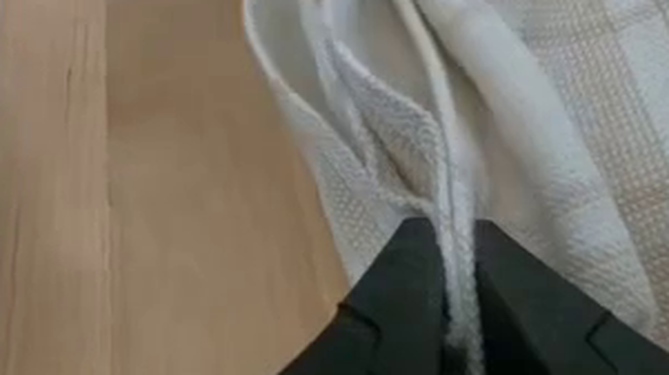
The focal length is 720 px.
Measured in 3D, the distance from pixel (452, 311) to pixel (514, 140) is 4.6 centimeters.
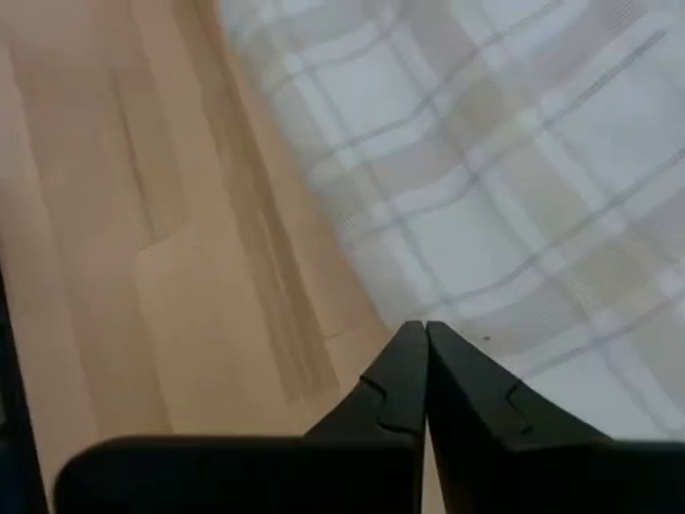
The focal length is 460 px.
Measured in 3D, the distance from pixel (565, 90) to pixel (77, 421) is 29.0 centimeters.
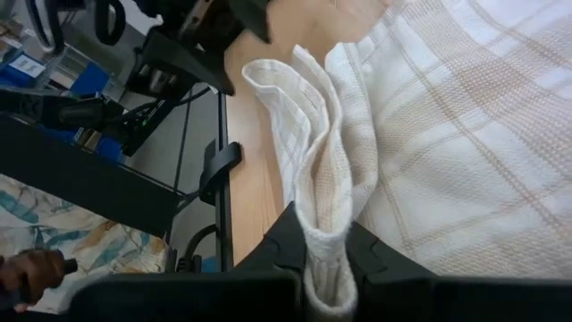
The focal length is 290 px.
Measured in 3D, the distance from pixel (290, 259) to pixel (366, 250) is 1.9 centimeters.
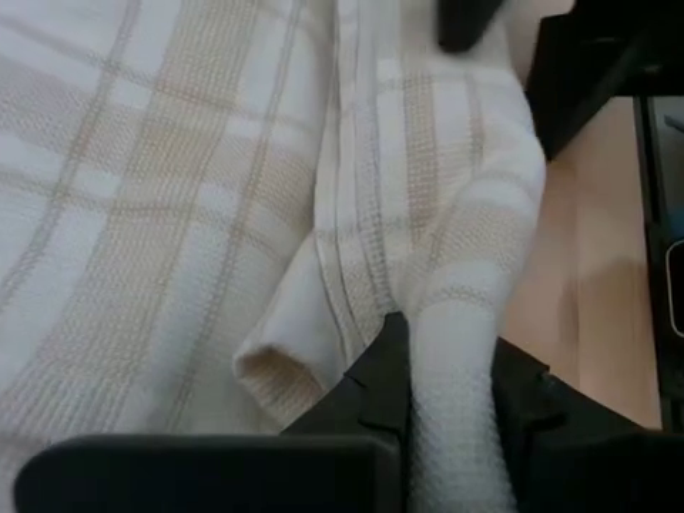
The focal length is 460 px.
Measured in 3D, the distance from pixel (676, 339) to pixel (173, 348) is 18.1 centimeters.
